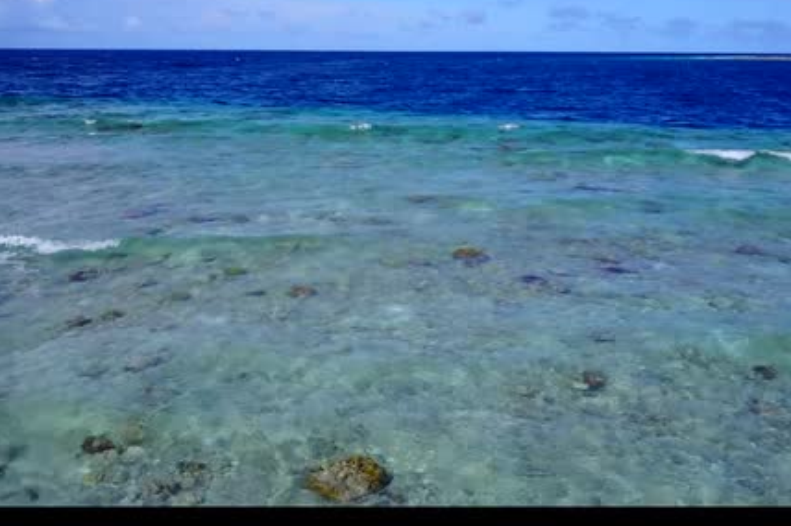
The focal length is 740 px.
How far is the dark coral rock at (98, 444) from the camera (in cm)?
700.0
